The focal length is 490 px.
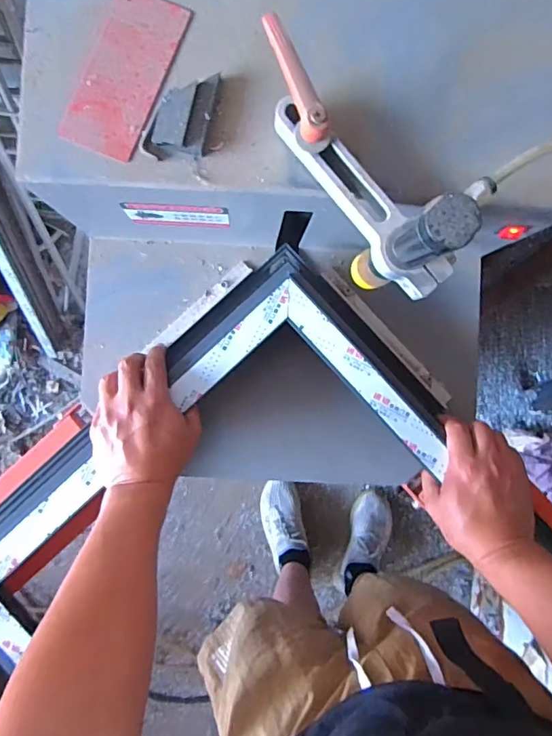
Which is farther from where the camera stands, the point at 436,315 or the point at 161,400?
the point at 436,315

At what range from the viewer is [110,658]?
35.3cm

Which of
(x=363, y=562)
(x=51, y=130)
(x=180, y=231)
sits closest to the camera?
(x=51, y=130)

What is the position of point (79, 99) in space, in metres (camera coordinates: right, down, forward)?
(-0.170, -0.233, 0.408)

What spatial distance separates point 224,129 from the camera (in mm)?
418

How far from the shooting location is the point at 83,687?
33.2cm

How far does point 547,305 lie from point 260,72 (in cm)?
132.1

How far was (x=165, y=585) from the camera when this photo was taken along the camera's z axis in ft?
4.636

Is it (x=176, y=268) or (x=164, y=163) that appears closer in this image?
(x=164, y=163)

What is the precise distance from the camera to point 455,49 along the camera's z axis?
43.1 centimetres

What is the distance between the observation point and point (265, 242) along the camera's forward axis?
62.0cm

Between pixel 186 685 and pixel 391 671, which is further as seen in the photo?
pixel 186 685

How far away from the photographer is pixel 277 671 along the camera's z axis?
69.8 cm

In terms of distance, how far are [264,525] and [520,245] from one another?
37.19 inches

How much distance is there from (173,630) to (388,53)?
1.477m

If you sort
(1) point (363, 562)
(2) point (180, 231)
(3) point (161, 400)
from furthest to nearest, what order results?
(1) point (363, 562)
(2) point (180, 231)
(3) point (161, 400)

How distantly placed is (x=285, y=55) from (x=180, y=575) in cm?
137.0

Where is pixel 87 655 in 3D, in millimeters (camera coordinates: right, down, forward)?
(-130, 196, 348)

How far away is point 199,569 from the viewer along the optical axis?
1432mm

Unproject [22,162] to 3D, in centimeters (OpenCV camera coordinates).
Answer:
(-21.9, -17.8, 40.9)

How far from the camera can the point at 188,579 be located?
142.9 centimetres

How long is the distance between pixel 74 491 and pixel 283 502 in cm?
88.1

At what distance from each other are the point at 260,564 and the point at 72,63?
132.7cm
